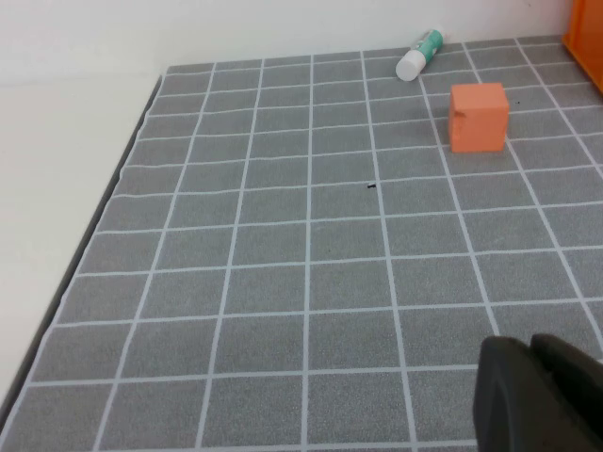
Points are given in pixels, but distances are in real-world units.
range point 350,348 to point 542,213: 16.4 centimeters
range point 24,109 to point 403,330: 46.2 centimeters
line length point 68,166 to point 283,397: 30.4 centimeters
point 356,420 or point 542,213 farther away: point 542,213
more distant: point 403,330 or point 68,166: point 68,166
